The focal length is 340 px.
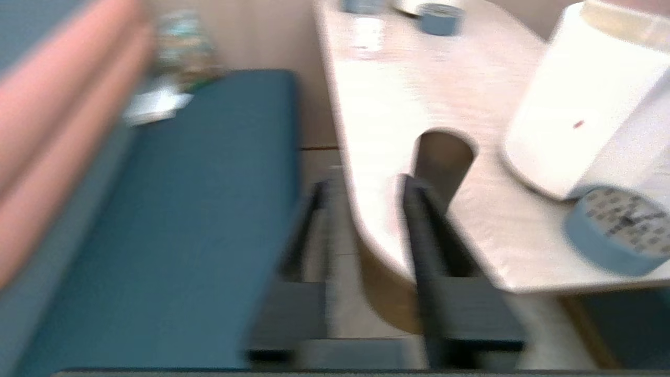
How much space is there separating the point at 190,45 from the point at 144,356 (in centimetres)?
104.5

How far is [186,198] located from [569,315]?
1.339m

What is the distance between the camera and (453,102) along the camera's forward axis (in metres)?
0.745

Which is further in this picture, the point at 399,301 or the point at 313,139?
the point at 313,139

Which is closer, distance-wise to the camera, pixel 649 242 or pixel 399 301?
pixel 649 242

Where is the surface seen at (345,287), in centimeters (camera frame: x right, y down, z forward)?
(3.3, 34.1, 122.3)

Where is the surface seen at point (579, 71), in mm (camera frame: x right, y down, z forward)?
(309, -153, 434)

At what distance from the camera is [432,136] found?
455 millimetres

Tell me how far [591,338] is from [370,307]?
2.383 feet

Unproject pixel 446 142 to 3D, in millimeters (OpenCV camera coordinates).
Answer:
(146, -66, 454)

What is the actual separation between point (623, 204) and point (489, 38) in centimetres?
67.9

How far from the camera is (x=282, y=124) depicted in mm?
1148

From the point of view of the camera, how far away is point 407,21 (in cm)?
104.6

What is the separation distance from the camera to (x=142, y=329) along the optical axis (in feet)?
2.149

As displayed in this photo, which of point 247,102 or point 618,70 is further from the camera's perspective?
point 247,102

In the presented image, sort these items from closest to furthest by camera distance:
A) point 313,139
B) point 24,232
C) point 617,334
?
point 24,232 < point 617,334 < point 313,139

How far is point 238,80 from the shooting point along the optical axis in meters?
1.328

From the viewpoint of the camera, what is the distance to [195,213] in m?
0.861

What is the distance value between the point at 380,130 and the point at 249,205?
412mm

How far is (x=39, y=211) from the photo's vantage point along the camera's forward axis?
1.978 ft

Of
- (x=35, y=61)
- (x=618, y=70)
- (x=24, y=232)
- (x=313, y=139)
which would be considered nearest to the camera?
(x=618, y=70)

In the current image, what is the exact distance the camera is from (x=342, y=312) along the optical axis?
1158 millimetres

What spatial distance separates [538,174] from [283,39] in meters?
1.159
